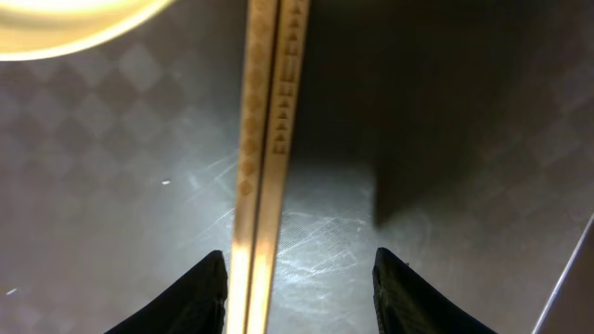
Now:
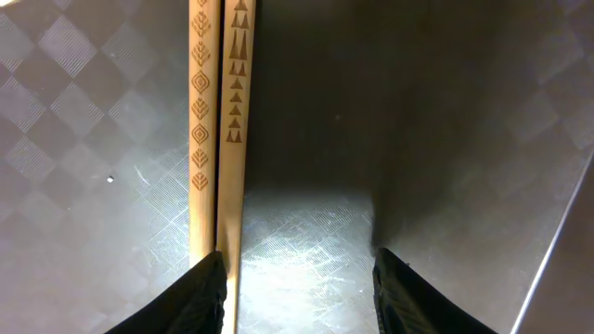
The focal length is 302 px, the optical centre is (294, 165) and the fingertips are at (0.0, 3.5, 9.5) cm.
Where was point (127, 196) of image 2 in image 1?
[180, 197]
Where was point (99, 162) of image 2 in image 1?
[158, 167]
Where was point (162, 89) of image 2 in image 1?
[218, 105]
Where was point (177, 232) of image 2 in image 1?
[221, 230]
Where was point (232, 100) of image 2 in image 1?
[279, 117]
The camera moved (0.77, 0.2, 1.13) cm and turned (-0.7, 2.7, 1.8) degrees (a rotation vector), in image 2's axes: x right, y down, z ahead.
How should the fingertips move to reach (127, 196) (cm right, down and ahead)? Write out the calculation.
Same point in image 1: (180, 197)
Lens distortion: small
Without the rotation = (180, 197) rotated by (0.7, -2.7, -1.8) degrees = (165, 198)
Shift in x = 165 - 127 = 38 px
Pixels from centre = 165 - 294 = -129 px
Depth = (focal length * move right - pixels from centre * move ahead) / shift = (302 * 0.77 - (-129) * 1.13) / 38 = (232.54 - (-145.77)) / 38 = 378.31 / 38 = 10.0 cm
Right of the camera = (x - centre x) * depth / focal length = (127 - 294) * 10.0 / 302 = -5.5 cm
Down from the camera = (y - centre y) * depth / focal length = (196 - 165) * 10.0 / 302 = 1.0 cm
From the fingertips = (right, down, depth) - fingertips = (-5.5, 1.0, 10.0) - (0.0, 3.5, 9.5) = (-5.5, -2.5, 0.5) cm
If I closed now, would that point be between the fingertips? no
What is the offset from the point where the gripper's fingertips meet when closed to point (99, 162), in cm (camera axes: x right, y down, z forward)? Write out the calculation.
Same point in image 1: (158, 167)
Lens distortion: small
Without the rotation = (158, 167) rotated by (0.7, -2.7, -1.8) degrees = (141, 168)
Shift in x = 141 - 99 = 42 px
Pixels from centre = 141 - 294 = -153 px
Depth = (focal length * move right - pixels from centre * move ahead) / shift = (302 * 0.77 - (-153) * 1.13) / 42 = (232.54 - (-172.89)) / 42 = 405.43 / 42 = 9.7 cm
Right of the camera = (x - centre x) * depth / focal length = (99 - 294) * 9.7 / 302 = -6.3 cm
Down from the camera = (y - centre y) * depth / focal length = (162 - 165) * 9.7 / 302 = -0.1 cm
From the fingertips = (right, down, depth) - fingertips = (-6.3, -0.1, 9.7) - (0.0, 3.5, 9.5) = (-6.3, -3.6, 0.2) cm
If I closed now, would that point be between the fingertips? no
